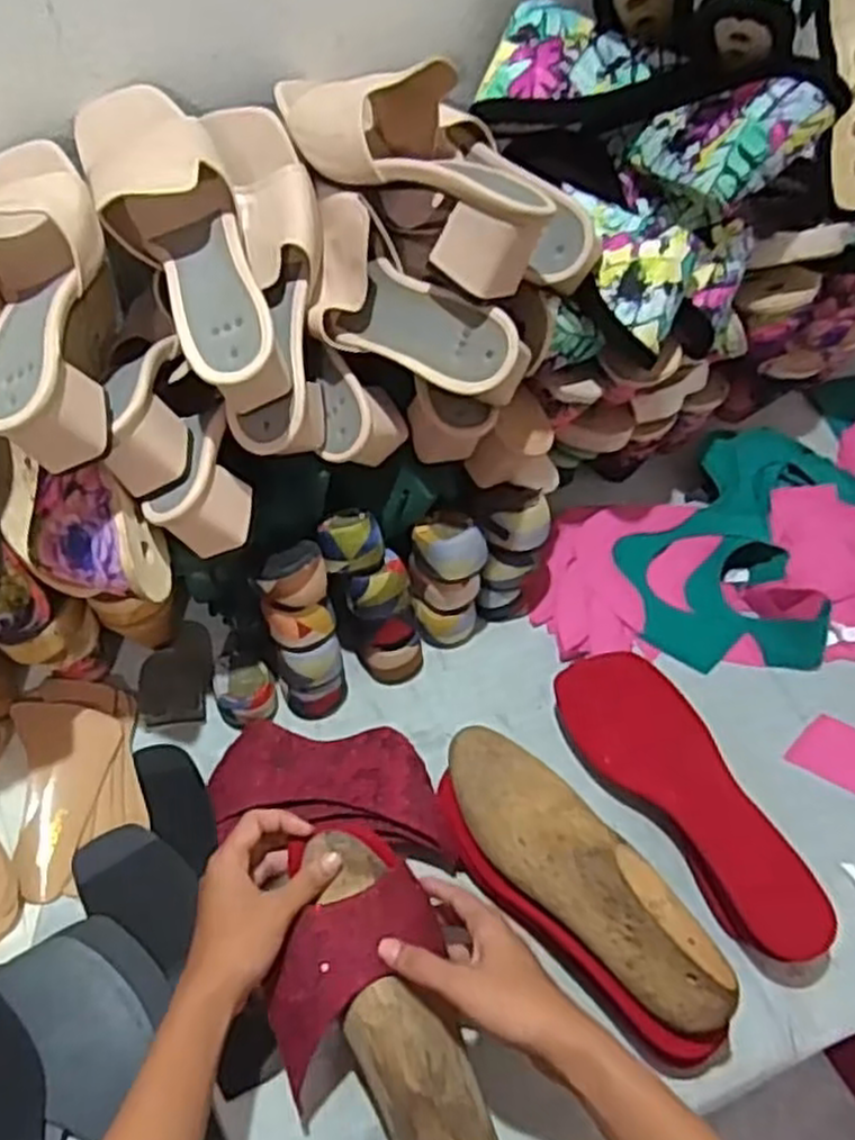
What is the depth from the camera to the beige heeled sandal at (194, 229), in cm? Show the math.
Edge pixels: (118, 89), (266, 405)
True size across the view ≈ 22.9 cm
Size in the image = √((266 − 118)² + (405 − 89)²) = 349 px
Focal length ≈ 860 px
Distance = focal length × true size ÷ size in the image = 860 × 22.9 ÷ 349 = 56.4 cm
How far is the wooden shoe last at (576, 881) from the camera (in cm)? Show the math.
Edge pixels: (450, 747), (732, 1020)
True size across the view ≈ 26.1 cm
Size in the image = √((732 − 450)² + (1020 − 747)²) = 392 px
Distance = focal length × true size ÷ size in the image = 860 × 26.1 ÷ 392 = 57.3 cm
